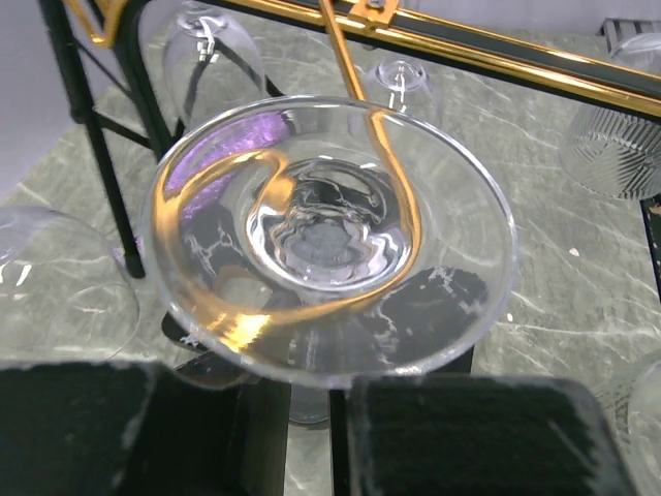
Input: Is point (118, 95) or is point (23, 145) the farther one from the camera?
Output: point (118, 95)
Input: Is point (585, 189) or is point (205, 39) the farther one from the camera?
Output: point (585, 189)
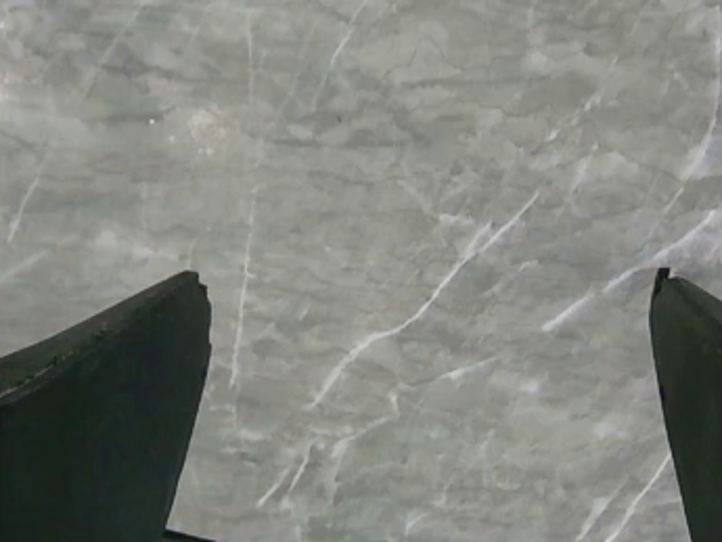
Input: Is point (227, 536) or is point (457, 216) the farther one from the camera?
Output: point (227, 536)
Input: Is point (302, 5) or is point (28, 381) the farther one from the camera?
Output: point (302, 5)
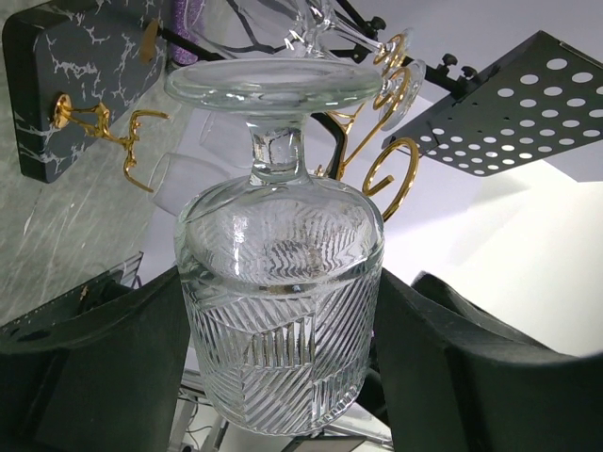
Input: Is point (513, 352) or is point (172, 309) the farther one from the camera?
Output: point (172, 309)
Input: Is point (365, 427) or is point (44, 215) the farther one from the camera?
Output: point (365, 427)
